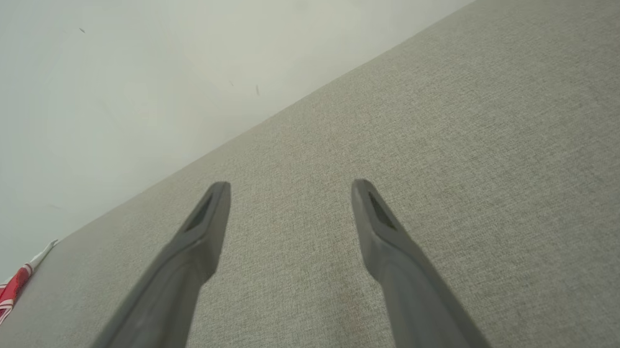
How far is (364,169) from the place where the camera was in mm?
238

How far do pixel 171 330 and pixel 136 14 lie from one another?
22.79 inches

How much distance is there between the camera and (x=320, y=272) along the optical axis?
194mm

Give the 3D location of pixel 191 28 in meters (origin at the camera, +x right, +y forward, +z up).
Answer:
(-0.199, 0.509, 0.246)

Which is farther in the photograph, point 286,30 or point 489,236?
point 286,30

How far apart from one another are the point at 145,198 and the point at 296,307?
352mm

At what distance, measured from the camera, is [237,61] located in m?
0.54

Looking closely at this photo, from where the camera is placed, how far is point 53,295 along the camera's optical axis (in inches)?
14.39

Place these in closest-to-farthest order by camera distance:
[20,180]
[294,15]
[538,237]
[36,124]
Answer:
[538,237] → [294,15] → [36,124] → [20,180]

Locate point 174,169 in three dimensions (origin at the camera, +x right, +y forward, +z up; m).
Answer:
(-0.298, 0.666, 0.011)

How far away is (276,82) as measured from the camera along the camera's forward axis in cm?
57.0

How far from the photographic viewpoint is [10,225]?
0.73m

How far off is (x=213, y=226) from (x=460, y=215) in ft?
0.47

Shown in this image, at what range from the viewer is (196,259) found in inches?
3.20

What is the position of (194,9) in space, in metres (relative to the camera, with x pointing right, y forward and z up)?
(-0.187, 0.493, 0.268)

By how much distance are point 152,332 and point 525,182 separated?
0.626 ft

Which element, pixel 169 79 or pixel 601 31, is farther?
pixel 169 79

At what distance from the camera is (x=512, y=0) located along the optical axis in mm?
321

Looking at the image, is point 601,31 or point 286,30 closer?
point 601,31

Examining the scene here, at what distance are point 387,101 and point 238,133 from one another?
400 mm

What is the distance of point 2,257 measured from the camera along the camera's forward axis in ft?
2.62

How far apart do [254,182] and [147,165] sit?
1.516 ft

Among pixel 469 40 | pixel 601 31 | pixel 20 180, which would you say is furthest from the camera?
pixel 20 180
